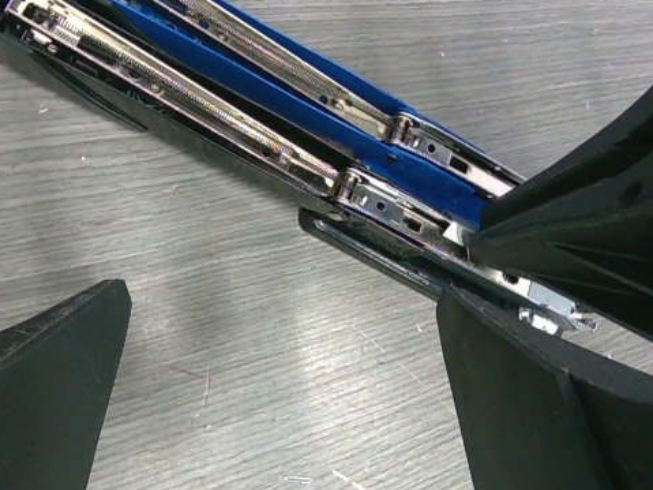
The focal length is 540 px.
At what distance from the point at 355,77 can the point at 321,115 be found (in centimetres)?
2.3

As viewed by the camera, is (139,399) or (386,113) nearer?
(139,399)

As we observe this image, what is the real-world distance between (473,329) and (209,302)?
0.118 m

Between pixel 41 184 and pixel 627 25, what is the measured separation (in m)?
0.344

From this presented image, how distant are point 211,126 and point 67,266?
74 millimetres

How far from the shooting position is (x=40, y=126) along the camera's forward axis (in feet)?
0.615

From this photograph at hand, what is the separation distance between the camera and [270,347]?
0.220m

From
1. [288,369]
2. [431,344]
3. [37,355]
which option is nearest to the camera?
[37,355]

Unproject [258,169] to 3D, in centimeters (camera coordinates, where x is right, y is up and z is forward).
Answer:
(-2.7, 2.9, 20.9)

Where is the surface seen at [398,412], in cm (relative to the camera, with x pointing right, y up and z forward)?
(3.2, -7.5, 24.4)

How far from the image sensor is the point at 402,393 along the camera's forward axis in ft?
0.807

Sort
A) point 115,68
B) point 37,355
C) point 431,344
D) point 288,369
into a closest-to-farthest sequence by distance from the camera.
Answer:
point 37,355
point 115,68
point 288,369
point 431,344

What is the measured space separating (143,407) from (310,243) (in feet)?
0.306

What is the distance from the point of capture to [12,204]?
0.182 meters

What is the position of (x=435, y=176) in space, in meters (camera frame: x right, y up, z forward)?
(0.046, 0.029, 0.231)

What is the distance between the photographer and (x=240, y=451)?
8.32 inches

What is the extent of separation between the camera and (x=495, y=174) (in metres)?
0.245

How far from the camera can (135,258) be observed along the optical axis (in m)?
0.199

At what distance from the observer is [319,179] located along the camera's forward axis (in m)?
0.212

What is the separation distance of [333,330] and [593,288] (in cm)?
10.2

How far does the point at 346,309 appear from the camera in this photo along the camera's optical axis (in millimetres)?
237

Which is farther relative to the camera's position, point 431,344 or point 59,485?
point 431,344

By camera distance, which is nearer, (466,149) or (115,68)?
(115,68)
